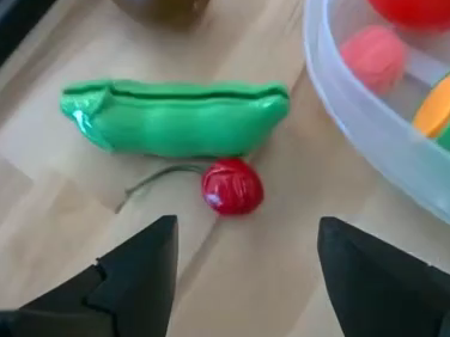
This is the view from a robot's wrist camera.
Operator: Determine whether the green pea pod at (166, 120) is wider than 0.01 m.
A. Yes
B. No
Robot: A.
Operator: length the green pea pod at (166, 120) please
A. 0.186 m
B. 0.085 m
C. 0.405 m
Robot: B.
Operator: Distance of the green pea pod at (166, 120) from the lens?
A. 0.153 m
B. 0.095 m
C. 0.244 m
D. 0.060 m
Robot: A.
